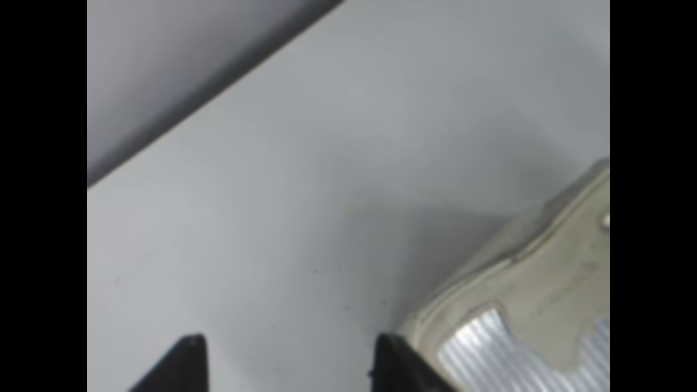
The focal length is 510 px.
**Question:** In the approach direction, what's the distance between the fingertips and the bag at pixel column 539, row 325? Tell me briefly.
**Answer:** Roughly 13.6 centimetres ahead of the tips.

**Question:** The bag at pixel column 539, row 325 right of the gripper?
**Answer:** yes

